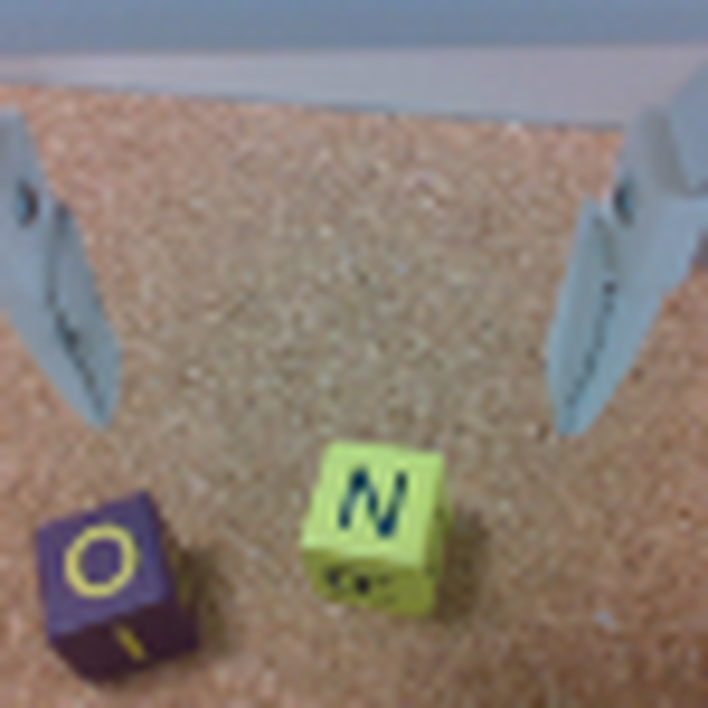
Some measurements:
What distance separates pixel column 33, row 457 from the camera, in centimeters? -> 34.1 cm
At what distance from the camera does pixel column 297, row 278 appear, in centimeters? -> 37.7 cm
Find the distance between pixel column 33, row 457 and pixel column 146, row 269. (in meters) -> 0.089 m
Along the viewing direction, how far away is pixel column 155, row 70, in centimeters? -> 46.3 cm
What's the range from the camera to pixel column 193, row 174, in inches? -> 16.6 in
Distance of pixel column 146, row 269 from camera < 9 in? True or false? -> false
